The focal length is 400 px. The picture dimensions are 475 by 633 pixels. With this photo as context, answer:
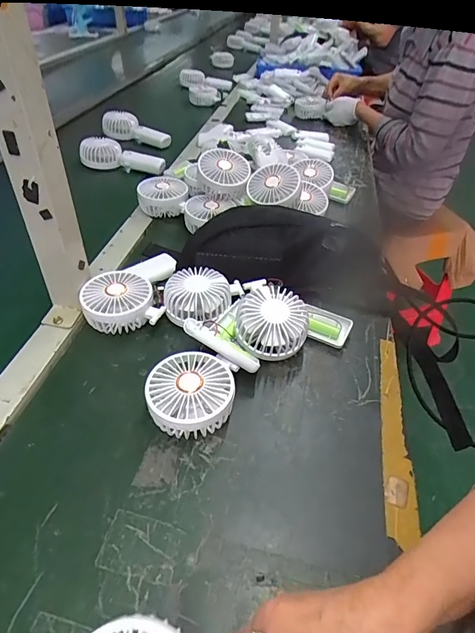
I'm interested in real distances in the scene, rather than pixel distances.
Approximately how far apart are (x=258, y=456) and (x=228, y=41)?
7.276 feet

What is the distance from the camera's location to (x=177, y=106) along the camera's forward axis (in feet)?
4.29

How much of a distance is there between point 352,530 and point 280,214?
1.334 ft

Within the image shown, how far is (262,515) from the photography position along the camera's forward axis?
353mm

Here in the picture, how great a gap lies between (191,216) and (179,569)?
19.11 inches

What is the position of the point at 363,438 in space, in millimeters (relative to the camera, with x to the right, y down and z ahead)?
(128, 124, 409)

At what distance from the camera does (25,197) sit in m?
0.42

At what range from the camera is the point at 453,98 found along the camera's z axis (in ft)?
2.79

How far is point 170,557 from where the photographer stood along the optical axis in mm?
327

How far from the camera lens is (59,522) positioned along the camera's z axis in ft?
1.13

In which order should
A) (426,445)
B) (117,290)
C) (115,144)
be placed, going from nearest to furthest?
(117,290), (115,144), (426,445)

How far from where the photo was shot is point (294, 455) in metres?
0.40

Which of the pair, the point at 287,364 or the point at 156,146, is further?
the point at 156,146

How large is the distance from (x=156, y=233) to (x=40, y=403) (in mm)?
345

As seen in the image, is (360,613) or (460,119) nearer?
(360,613)

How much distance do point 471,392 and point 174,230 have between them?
111.4 cm

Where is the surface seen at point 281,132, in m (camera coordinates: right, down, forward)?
(0.114, -0.481, 1.055)

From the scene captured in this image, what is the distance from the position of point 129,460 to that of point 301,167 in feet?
2.03

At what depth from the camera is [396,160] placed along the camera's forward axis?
102.3cm

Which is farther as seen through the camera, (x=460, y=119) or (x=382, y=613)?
(x=460, y=119)

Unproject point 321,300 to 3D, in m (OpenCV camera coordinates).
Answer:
(0.116, -0.022, 0.557)

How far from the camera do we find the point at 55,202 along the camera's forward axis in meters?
0.43

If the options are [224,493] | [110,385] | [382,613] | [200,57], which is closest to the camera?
[382,613]
